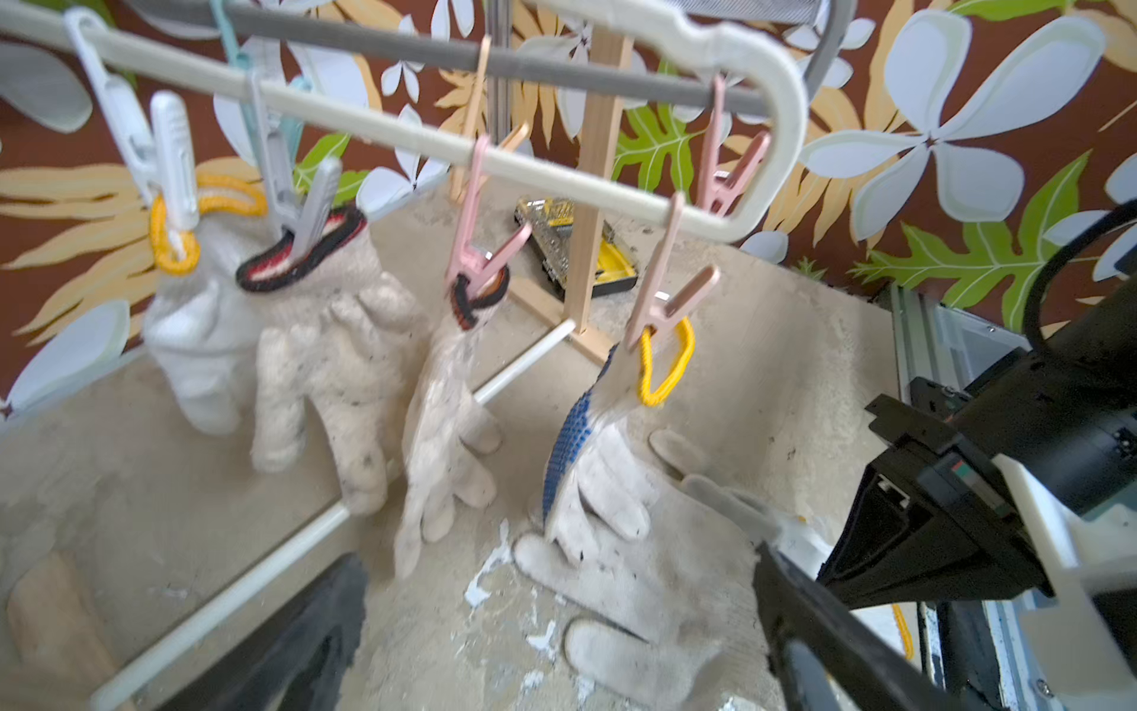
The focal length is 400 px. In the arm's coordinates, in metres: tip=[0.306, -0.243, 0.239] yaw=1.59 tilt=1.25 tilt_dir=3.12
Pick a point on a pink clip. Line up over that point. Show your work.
Pink clip: pixel (468, 260)
Where the gripper would land: (529, 697)
Gap right in the image ≈ -0.046 m
Gap up in the image ≈ 0.139 m
Image right, in the arm's axes = (cos(yaw), sin(yaw)) = (cos(1.59), sin(1.59)) = (-0.019, 1.000)
Image up, in the arm's axes = (-sin(yaw), cos(yaw)) = (-1.000, -0.019)
Move = gap right · image right + gap up · image up = -0.046 · (-0.019, 1.000) + 0.139 · (-1.000, -0.019) = (-0.138, -0.049) m
Goal = tip + move = (0.306, -0.243) + (-0.138, -0.049) = (0.168, -0.292) m
Distance to move = √((-0.138)² + (-0.049)²) = 0.146 m
Already lined up (within 0.02 m)? 0.146 ≥ 0.02, so no
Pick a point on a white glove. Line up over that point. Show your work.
White glove: pixel (203, 322)
Where the gripper would land: (529, 697)
Gap right in the image ≈ -0.207 m
Gap up in the image ≈ 0.146 m
Image right, in the arm's axes = (cos(yaw), sin(yaw)) = (cos(1.59), sin(1.59)) = (-0.019, 1.000)
Image up, in the arm's axes = (-sin(yaw), cos(yaw)) = (-1.000, -0.019)
Move = gap right · image right + gap up · image up = -0.207 · (-0.019, 1.000) + 0.146 · (-1.000, -0.019) = (-0.142, -0.210) m
Goal = tip + move = (0.306, -0.243) + (-0.142, -0.210) = (0.164, -0.453) m
Distance to move = √((-0.142)² + (-0.210)²) = 0.254 m
Already lined up (within 0.02 m)? 0.254 ≥ 0.02, so no
